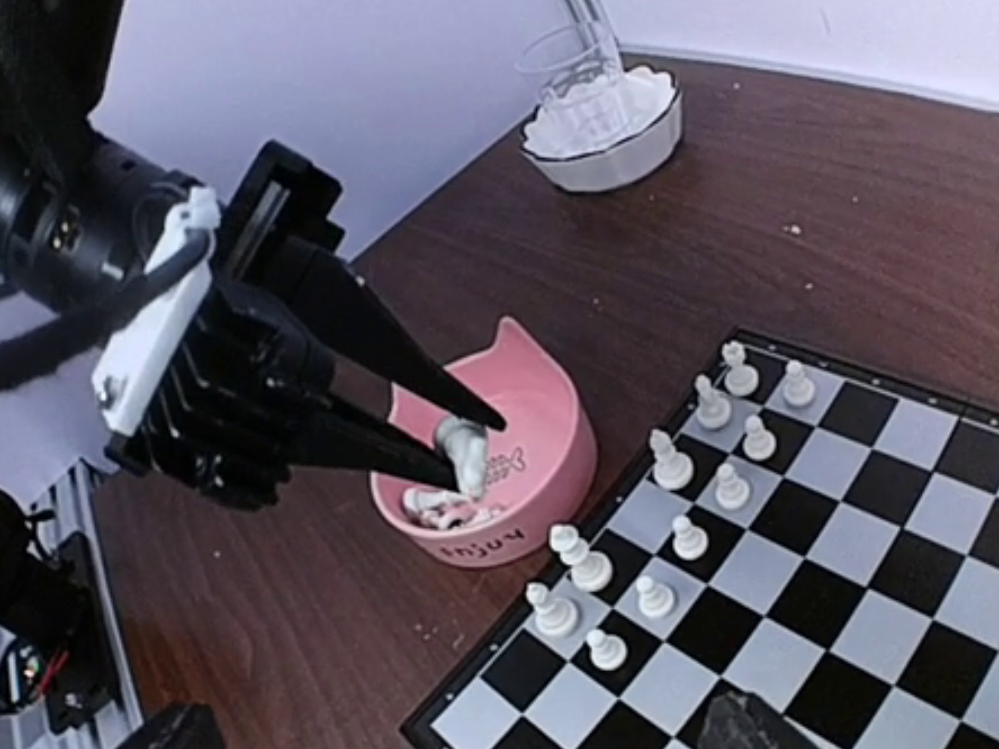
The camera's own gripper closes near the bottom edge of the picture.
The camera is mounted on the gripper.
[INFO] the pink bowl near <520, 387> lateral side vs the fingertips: Right.
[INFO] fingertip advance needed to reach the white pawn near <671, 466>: 238 millimetres.
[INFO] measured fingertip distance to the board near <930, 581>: 258 millimetres.
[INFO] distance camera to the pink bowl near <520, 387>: 456 millimetres.
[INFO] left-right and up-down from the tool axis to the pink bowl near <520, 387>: Right 39 millimetres / down 123 millimetres.
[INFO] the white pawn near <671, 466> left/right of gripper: Right.
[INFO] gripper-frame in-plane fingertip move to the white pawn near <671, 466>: Right 104 millimetres / down 112 millimetres.
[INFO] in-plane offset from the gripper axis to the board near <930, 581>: Right 192 millimetres / down 107 millimetres.
